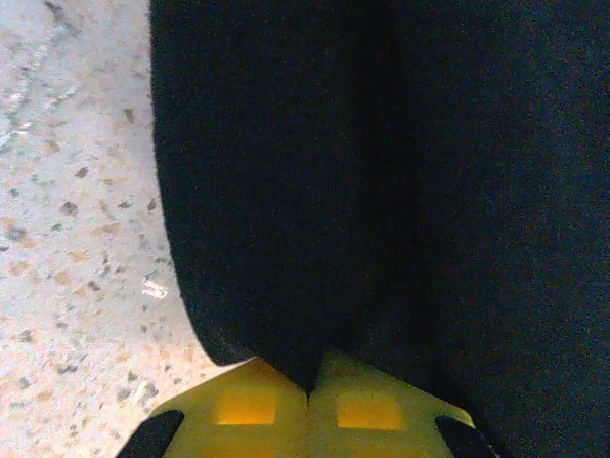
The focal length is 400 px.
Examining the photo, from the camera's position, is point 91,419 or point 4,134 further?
point 91,419

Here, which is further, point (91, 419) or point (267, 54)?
point (91, 419)

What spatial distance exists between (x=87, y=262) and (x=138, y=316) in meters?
0.018

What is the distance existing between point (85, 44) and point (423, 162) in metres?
0.079

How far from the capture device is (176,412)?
0.063m

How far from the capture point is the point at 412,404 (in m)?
0.066

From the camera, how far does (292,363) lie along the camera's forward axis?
0.080 m

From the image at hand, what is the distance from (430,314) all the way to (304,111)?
6.4 cm

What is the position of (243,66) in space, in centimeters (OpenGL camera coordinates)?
(-1.3, 3.5, -8.5)

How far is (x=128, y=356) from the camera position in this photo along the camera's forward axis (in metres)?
0.103

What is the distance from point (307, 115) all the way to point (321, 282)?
4.2 centimetres

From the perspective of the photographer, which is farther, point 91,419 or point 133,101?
point 91,419

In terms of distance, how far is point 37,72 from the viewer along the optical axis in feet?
0.265

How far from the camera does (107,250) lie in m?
0.094

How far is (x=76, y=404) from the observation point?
106 millimetres

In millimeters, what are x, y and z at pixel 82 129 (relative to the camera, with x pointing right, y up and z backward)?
(-48, 21, -85)

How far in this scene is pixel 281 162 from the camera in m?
0.093

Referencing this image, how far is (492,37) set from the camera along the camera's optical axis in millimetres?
84

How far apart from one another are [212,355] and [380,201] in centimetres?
5.9

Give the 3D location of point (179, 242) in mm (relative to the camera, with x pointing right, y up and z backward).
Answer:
(-30, -3, -95)

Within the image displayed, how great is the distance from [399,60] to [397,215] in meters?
0.037
